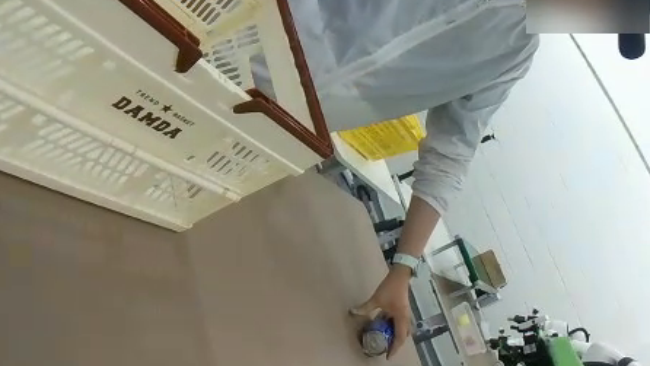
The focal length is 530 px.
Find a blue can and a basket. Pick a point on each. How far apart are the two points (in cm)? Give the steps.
Blue can: at (379, 328), depth ≈ 100.2 cm
Basket: at (108, 50), depth ≈ 29.9 cm
Offset across the image ≈ 37.7 cm
Depth offset = 100.2 − 29.9 = 70.3 cm
Distance = √(offset across the image² + depth offset²) = √(37.7² + 70.3²) = 79.8 cm
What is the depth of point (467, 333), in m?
2.896
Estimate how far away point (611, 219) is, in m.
4.189
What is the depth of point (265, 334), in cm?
66.2
